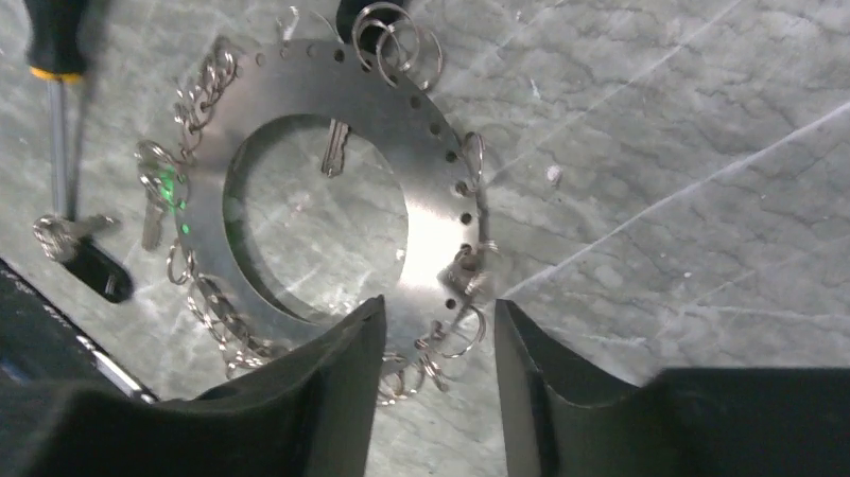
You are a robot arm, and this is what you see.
left or right of the jaws: the black-and-yellow screwdriver at (57, 63)
Answer: Left
By how much, and which way, is the screwdriver shaft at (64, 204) off to the side of the gripper? In centimetres, please. Roughly is fine.
Answer: Left by 20 cm
depth from camera for the black-and-yellow screwdriver at (57, 63)
In centimetres, please. Roughly is fine.
Answer: 20 cm
Suppose you drive the end effector forward by 20 cm. Would you still come up short of the screwdriver shaft?
Answer: No
